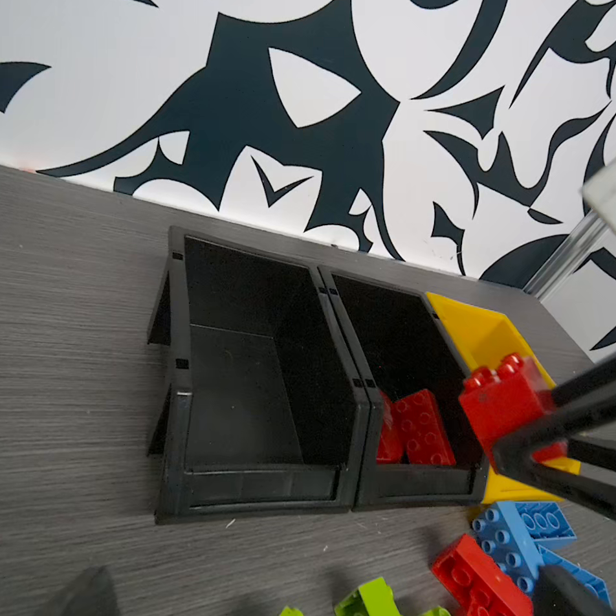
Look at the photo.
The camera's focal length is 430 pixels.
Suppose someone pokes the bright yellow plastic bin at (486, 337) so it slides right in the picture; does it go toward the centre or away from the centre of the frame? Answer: away from the centre
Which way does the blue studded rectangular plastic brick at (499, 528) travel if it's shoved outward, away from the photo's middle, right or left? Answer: right
